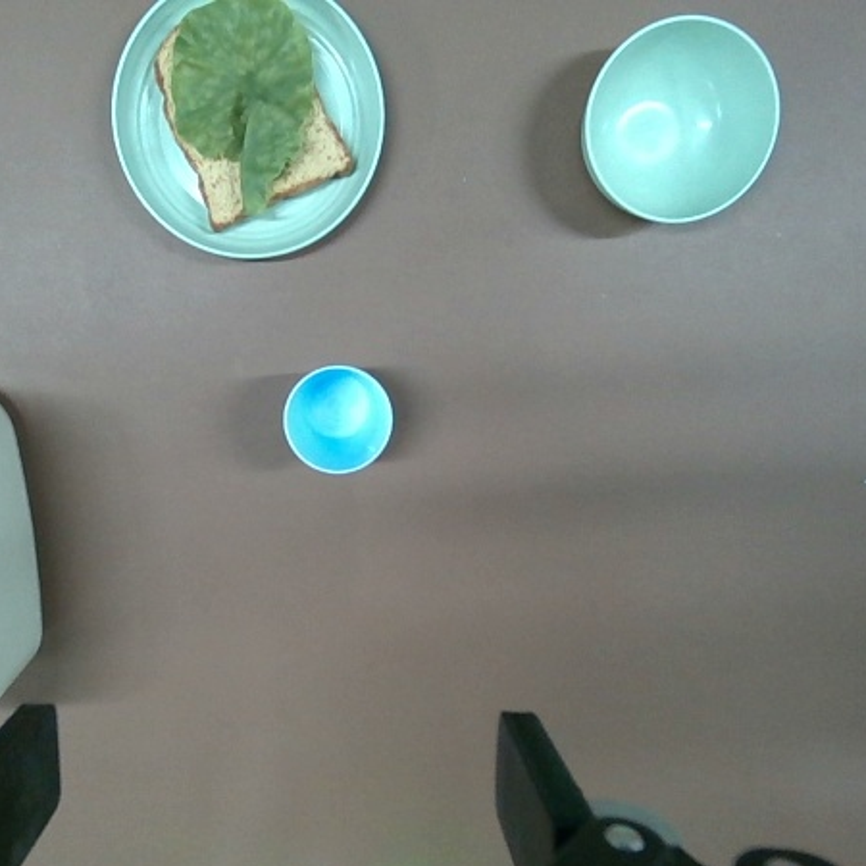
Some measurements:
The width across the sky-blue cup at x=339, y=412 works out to 8.2 centimetres.
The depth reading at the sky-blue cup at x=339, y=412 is 60.3 centimetres.
